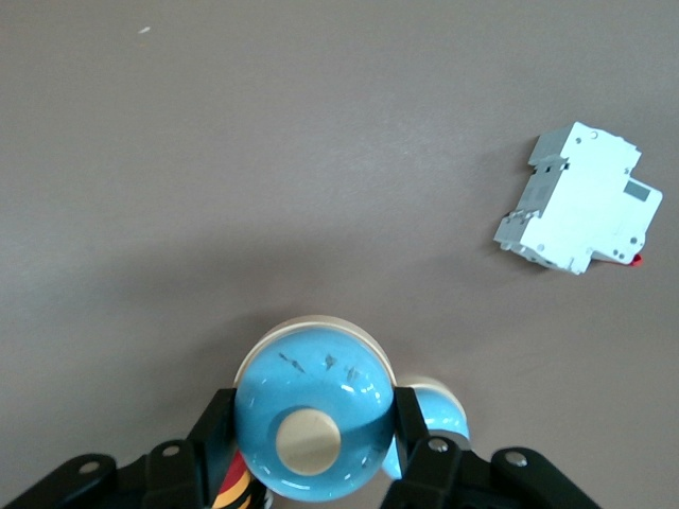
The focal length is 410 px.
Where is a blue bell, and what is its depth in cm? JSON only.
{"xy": [311, 409], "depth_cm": 12.8}
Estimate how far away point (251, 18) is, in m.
0.24
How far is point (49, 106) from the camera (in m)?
0.23
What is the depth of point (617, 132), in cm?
26.0
